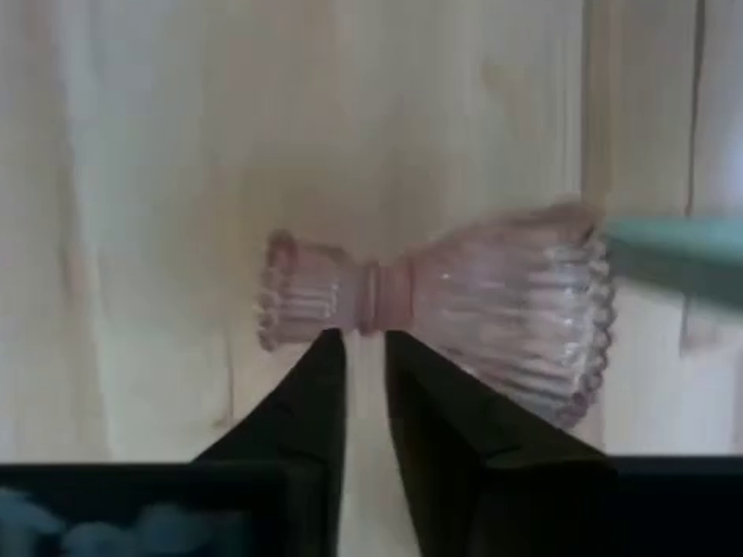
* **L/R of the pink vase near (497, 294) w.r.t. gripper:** right
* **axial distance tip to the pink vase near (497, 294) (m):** 0.052
